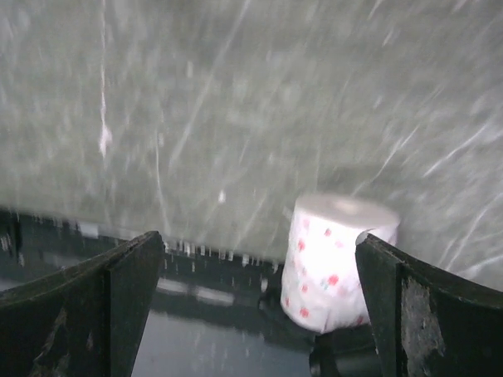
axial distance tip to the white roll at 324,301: 0.041 m
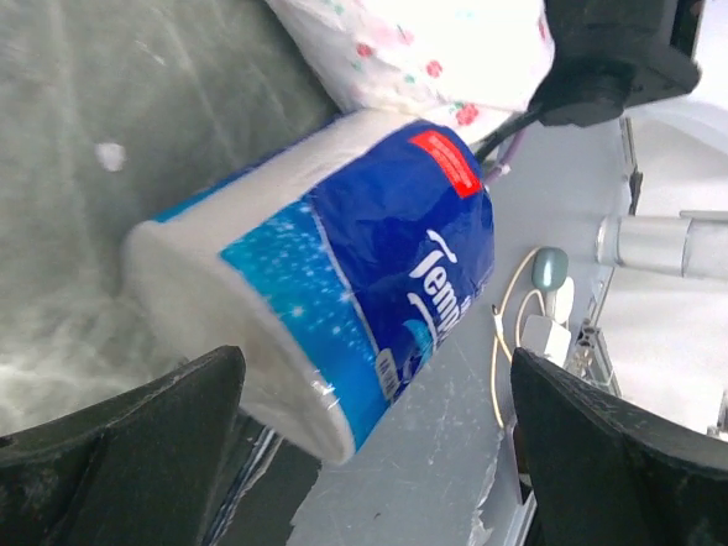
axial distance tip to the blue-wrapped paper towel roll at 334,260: 0.026 m
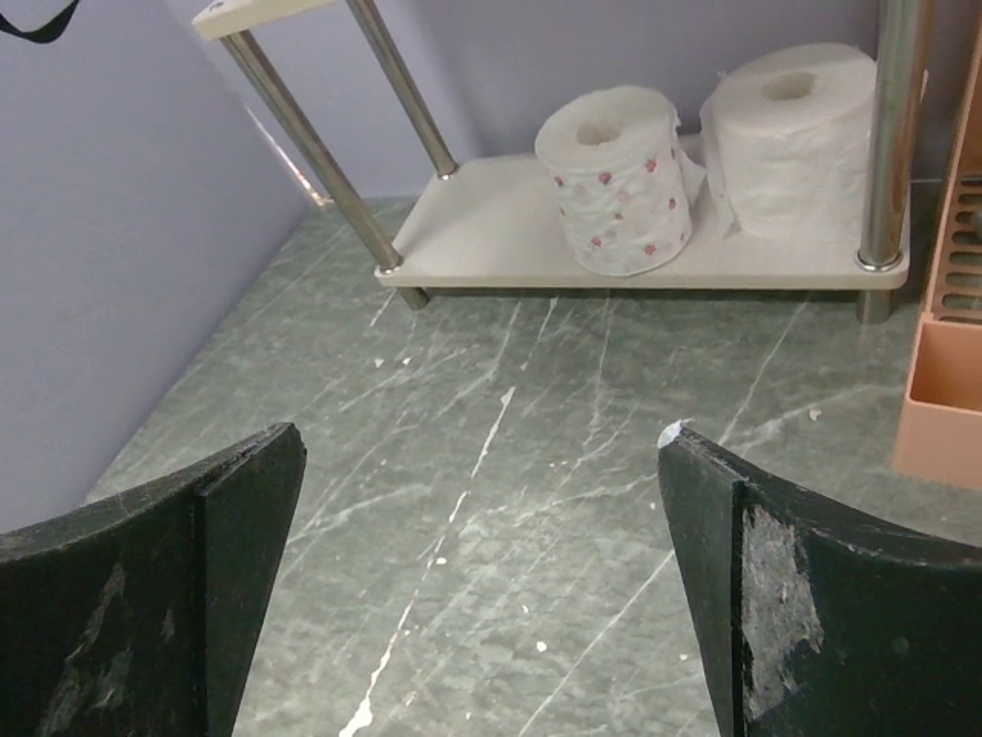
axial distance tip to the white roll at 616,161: 0.311 m
